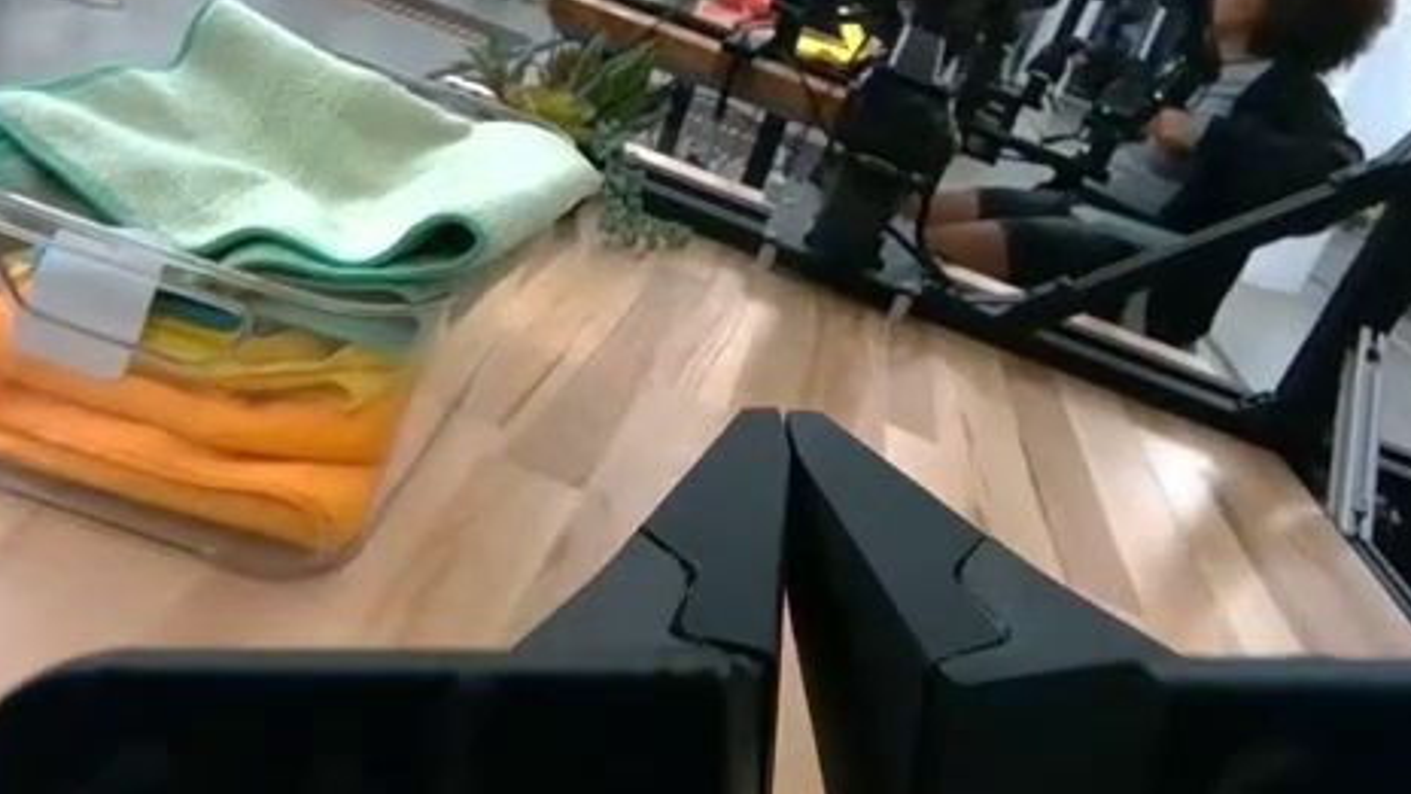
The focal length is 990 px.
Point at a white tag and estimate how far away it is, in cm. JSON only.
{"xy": [98, 278], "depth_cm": 28.2}
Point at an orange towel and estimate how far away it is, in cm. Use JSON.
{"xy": [281, 497], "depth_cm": 31.5}
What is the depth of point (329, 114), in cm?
37.1
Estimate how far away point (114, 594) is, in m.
0.292
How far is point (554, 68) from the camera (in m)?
0.723
